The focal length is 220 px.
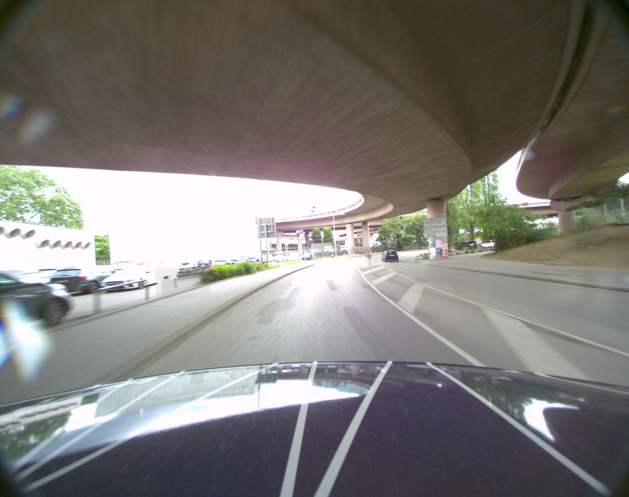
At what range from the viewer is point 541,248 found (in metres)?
18.8

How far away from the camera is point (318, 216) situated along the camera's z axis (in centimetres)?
6616

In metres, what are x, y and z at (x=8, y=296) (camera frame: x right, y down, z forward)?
(-5.77, 0.85, 4.15)

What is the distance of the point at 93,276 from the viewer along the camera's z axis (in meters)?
12.7

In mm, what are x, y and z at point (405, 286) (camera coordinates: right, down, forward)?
(3974, 1560, 9764)

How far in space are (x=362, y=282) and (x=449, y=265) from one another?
10.6 meters

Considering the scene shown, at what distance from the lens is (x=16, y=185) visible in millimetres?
34234

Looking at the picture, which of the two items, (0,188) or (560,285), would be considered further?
(0,188)

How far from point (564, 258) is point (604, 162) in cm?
979

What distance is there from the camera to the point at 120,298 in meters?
11.1

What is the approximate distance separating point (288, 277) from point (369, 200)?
27730 millimetres

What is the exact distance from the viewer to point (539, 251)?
18171 millimetres

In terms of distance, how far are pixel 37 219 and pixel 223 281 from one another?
54881 millimetres

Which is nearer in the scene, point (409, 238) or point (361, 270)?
point (361, 270)

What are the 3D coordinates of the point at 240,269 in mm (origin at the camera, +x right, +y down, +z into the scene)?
(-5092, 1225, 14905)

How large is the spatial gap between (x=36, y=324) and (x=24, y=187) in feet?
164

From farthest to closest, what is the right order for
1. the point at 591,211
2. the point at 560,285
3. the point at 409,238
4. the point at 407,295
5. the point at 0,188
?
the point at 409,238 → the point at 0,188 → the point at 591,211 → the point at 560,285 → the point at 407,295

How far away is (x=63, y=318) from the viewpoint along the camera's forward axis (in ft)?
17.6

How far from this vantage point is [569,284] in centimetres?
836

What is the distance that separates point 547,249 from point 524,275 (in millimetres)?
11569

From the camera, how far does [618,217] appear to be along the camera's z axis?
18.8m

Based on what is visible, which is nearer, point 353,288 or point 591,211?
point 353,288

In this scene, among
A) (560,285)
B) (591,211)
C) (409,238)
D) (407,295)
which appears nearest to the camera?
(407,295)
